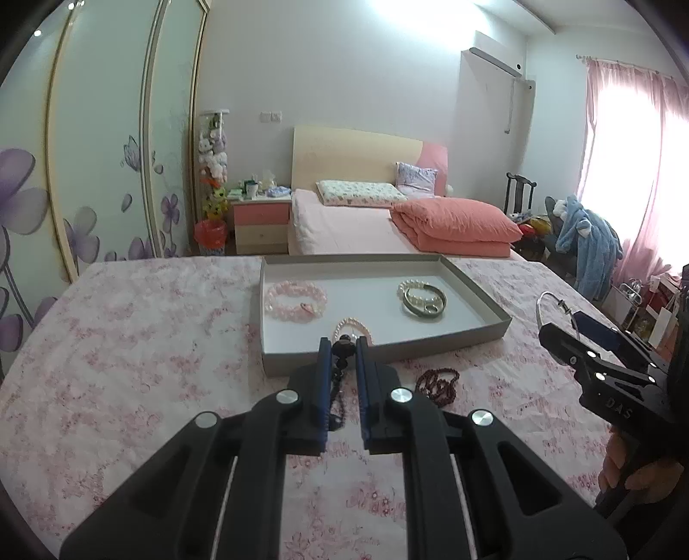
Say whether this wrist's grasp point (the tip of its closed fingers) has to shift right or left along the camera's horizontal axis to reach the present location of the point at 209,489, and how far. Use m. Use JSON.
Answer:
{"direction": "left", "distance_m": 0.031}

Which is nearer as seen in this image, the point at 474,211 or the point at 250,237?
the point at 474,211

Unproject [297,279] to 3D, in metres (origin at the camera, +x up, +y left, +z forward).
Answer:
(0.003, 0.071, 0.406)

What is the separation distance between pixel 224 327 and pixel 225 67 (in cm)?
231.2

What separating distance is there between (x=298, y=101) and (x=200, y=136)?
85.3 centimetres

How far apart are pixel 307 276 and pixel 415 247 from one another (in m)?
1.08

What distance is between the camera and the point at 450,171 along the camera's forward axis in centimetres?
242.1

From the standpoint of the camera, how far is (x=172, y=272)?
39.1cm

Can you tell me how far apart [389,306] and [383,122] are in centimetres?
223.9

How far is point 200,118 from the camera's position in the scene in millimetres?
1582

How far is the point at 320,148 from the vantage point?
2005mm

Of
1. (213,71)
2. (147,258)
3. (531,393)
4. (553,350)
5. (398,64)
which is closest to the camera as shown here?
(553,350)

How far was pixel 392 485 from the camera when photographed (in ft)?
0.53

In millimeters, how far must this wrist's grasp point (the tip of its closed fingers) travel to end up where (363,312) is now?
225

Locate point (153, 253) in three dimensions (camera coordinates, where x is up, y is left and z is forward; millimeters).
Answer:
(170, 1153, 1300)

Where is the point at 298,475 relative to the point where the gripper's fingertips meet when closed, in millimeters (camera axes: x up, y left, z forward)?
(-116, 35, 32)

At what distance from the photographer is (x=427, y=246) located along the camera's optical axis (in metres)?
1.33

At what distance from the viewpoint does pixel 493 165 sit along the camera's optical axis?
2.48 m

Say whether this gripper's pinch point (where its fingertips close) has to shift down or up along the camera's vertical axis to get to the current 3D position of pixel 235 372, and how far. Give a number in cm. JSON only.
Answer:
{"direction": "down", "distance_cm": 5.9}

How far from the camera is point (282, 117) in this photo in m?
1.85

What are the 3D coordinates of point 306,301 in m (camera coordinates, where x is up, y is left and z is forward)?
(-0.028, 0.050, 0.359)

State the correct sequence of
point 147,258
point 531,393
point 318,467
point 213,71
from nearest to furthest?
1. point 318,467
2. point 531,393
3. point 147,258
4. point 213,71

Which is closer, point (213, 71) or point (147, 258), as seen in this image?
point (147, 258)

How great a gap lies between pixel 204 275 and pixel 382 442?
0.41 metres

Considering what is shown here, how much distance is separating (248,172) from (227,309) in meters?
2.05

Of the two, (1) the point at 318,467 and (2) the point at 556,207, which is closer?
(1) the point at 318,467

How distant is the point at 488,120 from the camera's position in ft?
7.17
